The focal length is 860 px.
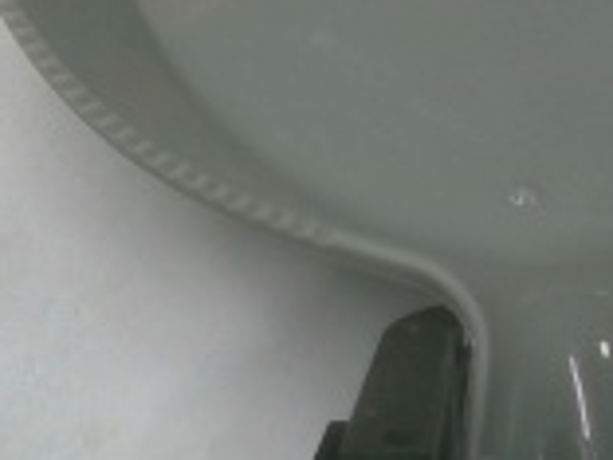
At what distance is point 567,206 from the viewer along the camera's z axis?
0.421ft

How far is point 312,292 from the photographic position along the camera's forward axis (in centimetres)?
13.3

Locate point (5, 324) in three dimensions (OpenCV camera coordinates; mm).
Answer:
(-43, 14, 136)

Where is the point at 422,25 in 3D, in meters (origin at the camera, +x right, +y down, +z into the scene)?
(0.021, -0.036, 0.155)

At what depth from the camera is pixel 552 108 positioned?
142 mm

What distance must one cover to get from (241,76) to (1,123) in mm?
40

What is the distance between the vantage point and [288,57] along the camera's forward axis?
0.150 meters

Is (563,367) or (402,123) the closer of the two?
(563,367)

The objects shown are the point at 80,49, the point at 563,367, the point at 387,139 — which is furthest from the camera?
the point at 387,139

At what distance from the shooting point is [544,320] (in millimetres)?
93

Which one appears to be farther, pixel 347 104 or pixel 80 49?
pixel 347 104

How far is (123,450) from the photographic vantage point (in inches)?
4.94

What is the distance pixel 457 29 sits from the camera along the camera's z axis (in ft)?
0.506

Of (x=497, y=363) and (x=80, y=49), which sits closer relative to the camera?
(x=497, y=363)

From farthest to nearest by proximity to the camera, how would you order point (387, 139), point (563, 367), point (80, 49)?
point (387, 139), point (80, 49), point (563, 367)

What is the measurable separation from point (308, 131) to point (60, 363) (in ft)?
0.165

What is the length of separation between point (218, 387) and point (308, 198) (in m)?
0.031

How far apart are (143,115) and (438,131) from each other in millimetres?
49

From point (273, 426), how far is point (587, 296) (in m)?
0.052

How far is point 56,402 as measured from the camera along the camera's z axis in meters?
0.130

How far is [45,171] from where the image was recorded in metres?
0.149

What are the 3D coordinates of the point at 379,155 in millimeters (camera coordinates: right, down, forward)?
(12, -12, 136)

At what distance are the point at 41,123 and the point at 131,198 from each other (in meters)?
0.021
